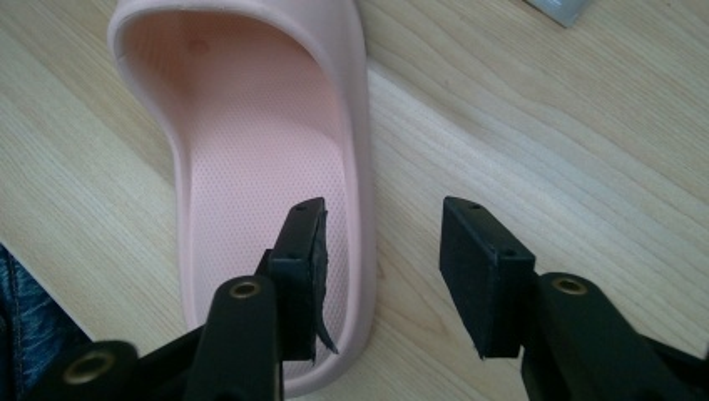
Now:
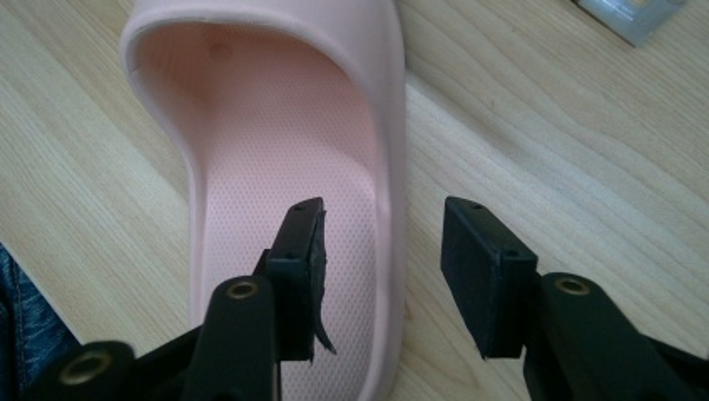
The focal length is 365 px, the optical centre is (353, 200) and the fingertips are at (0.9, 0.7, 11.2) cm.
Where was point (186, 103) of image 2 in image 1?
[168, 88]
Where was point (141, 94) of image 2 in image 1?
[128, 78]
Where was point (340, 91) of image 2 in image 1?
[307, 75]
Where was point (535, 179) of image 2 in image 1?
[488, 146]
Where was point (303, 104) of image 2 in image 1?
[275, 90]
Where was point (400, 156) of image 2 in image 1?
[365, 132]
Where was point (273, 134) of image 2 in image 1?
[249, 118]
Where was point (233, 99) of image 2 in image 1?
[211, 88]
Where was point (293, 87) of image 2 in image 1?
[265, 75]
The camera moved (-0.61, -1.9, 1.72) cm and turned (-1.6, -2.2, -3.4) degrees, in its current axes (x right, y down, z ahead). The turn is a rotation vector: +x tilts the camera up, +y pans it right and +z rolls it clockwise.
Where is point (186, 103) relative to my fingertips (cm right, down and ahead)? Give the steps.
In image 1: (168, 88)
Lens distortion: small
With the camera's turn undone = (168, 88) rotated by (1.6, 2.2, 3.4) degrees = (191, 69)
Shift in y = 69 - 103 = -34 px
Pixels from centre = 69 - 200 = -131 px
Depth = (focal length · move down - pixels from centre · move ahead) / shift = (365 · (-1.9) - (-131) · 1.72) / (-34) = (-693.5 - (-225.32)) / (-34) = -468.18 / (-34) = 13.8 cm
Right of the camera = (x - centre x) · depth / focal length = (186 - 353) · 13.8 / 365 = -6.3 cm
Down from the camera = (y - centre y) · depth / focal length = (103 - 200) · 13.8 / 365 = -3.7 cm
From the fingertips = (right, down, depth) - fingertips = (-6.3, -3.7, 13.8) - (0.9, 0.7, 11.2) = (-7.2, -4.4, 2.6) cm
Between the fingers? no
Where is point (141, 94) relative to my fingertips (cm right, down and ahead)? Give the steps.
In image 1: (128, 78)
Lens distortion: small
With the camera's turn undone = (128, 78) rotated by (1.6, 2.2, 3.4) degrees = (152, 57)
Shift in y = 57 - 94 = -37 px
Pixels from centre = 57 - 200 = -143 px
Depth = (focal length · move down - pixels from centre · move ahead) / shift = (365 · (-1.9) - (-143) · 1.72) / (-37) = (-693.5 - (-245.96)) / (-37) = -447.54 / (-37) = 12.1 cm
Right of the camera = (x - centre x) · depth / focal length = (141 - 353) · 12.1 / 365 = -7.0 cm
Down from the camera = (y - centre y) · depth / focal length = (94 - 200) · 12.1 / 365 = -3.5 cm
From the fingertips = (right, down, depth) - fingertips = (-7.0, -3.5, 12.1) - (0.9, 0.7, 11.2) = (-7.9, -4.2, 0.9) cm
Between the fingers? no
